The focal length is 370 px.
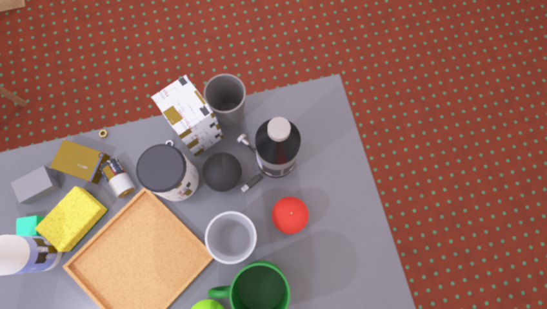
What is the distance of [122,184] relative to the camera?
0.618m

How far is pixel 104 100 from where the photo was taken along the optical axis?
167.2cm

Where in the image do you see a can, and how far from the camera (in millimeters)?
[167, 172], 545 millimeters

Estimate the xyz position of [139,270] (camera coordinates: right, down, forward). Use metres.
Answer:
(-0.220, 0.190, 0.614)

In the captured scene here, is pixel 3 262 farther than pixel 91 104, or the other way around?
pixel 91 104

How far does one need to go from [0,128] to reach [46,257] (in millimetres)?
1380

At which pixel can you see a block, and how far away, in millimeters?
(28, 225), 610 millimeters

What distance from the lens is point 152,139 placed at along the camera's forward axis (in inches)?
26.40

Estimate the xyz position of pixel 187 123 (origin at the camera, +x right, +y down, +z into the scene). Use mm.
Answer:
(-125, -45, 542)

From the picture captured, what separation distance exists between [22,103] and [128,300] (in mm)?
1427

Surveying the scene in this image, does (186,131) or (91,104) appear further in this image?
(91,104)

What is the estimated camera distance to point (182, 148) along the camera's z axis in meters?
0.667

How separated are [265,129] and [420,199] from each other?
4.132ft

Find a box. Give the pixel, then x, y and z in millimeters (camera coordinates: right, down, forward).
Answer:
(189, 115), at (-123, -57, 545)

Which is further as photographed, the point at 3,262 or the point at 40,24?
the point at 40,24

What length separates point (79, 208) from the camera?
1.980 feet

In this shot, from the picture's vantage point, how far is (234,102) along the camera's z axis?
0.683 meters

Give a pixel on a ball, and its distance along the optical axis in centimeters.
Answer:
(222,172), 59.1 centimeters

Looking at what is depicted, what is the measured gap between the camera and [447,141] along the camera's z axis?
1.647 metres

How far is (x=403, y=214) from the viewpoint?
5.141 ft

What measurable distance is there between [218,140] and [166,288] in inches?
10.34
